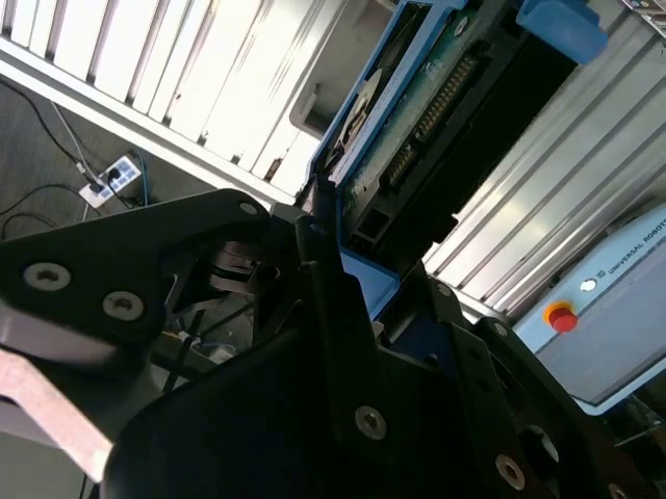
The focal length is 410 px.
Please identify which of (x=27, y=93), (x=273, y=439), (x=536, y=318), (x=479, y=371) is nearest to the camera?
(x=273, y=439)

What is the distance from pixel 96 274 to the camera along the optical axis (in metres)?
0.071

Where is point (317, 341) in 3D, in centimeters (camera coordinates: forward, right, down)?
(7.8, -0.2, 1.8)

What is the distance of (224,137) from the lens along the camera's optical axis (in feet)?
1.442

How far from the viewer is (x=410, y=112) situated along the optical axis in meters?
0.124

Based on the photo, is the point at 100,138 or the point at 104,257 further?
the point at 100,138

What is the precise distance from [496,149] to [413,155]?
2.2 cm

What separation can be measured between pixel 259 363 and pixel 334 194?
8.6 centimetres

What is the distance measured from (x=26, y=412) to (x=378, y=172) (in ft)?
0.335

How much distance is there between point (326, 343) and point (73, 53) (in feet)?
1.498

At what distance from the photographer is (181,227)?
9.2cm

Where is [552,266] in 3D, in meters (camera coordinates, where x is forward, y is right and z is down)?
(0.514, 0.277, 0.024)

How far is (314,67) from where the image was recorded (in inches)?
15.49

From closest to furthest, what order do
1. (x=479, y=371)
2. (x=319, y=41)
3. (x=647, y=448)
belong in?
1. (x=479, y=371)
2. (x=319, y=41)
3. (x=647, y=448)

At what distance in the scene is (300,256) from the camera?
103mm

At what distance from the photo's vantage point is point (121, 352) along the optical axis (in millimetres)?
63

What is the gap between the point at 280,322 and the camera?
0.098 m

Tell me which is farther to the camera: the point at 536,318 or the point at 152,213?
the point at 536,318

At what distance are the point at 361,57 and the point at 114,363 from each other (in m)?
0.383

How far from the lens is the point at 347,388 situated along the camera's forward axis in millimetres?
69

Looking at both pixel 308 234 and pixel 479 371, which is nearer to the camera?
pixel 479 371

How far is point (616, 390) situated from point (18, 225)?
179.3cm

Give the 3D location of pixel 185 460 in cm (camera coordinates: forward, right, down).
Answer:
(5.5, -1.9, 2.8)
